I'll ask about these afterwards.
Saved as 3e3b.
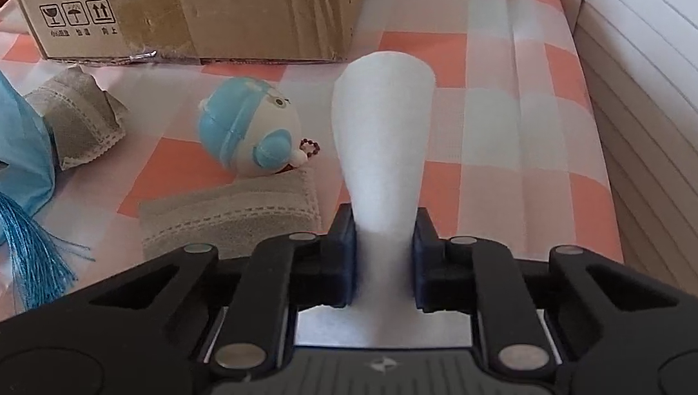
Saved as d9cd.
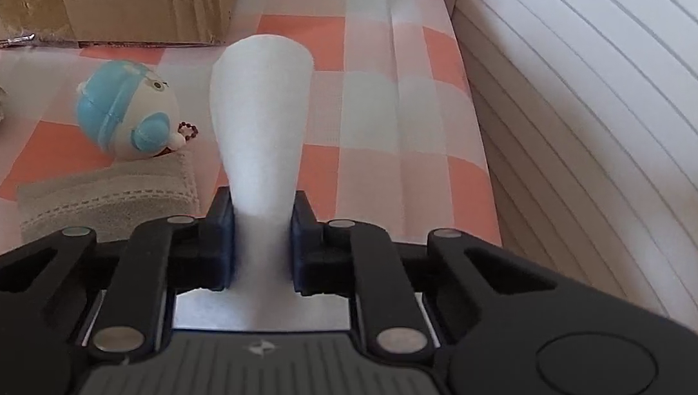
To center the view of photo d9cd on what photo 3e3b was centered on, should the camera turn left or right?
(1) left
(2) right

(1)

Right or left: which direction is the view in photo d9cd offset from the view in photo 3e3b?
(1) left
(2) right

(2)

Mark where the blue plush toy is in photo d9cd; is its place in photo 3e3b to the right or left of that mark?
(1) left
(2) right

(2)

